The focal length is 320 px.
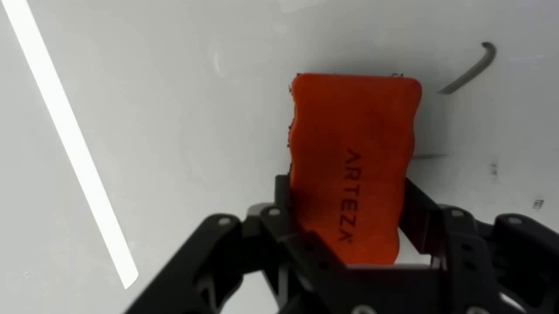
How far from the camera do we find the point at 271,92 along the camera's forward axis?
0.173 meters

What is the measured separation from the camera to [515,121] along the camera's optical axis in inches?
6.24

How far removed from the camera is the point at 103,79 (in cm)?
19.1

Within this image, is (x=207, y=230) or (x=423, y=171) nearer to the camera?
(x=207, y=230)

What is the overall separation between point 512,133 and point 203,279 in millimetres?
161

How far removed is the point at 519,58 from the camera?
151 millimetres

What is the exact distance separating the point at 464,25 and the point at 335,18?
6.0 cm

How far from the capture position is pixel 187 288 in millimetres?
85

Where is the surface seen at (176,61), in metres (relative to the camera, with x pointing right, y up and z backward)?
(-0.059, 0.054, -0.179)

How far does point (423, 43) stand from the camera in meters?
0.156

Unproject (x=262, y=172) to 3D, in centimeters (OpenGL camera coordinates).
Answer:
(-1.1, -0.8, -18.7)

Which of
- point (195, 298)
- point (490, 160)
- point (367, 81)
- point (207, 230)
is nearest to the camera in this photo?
point (195, 298)

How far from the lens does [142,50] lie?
18.0cm

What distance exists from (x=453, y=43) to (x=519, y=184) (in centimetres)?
8.1

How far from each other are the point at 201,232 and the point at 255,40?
10.7 centimetres

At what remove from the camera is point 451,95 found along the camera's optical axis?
16.0cm

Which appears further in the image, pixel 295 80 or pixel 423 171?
pixel 423 171
